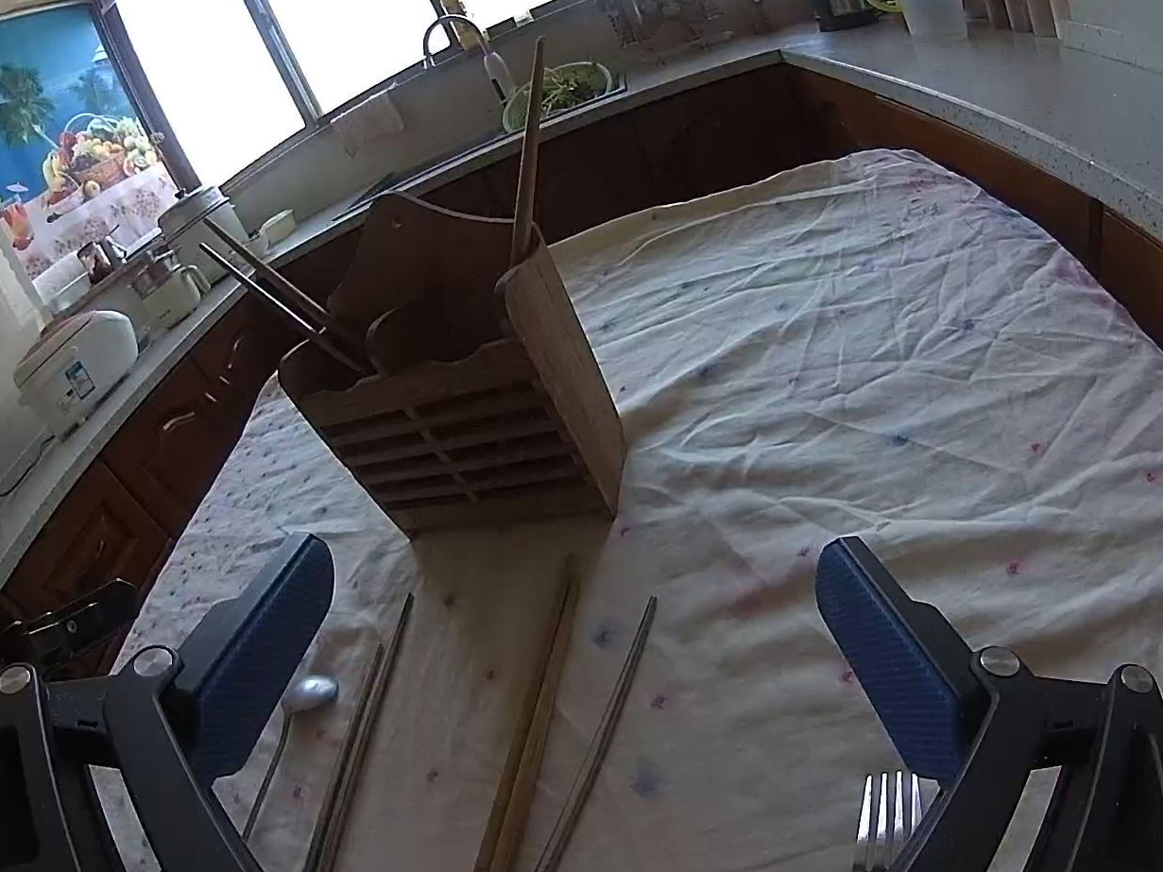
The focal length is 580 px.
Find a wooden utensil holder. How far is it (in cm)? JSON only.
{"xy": [466, 431], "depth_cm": 28.1}
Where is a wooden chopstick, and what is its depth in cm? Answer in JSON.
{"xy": [592, 763], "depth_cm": 19.1}
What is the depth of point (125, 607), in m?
0.175
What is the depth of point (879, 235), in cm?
40.4
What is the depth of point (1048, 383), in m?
0.227
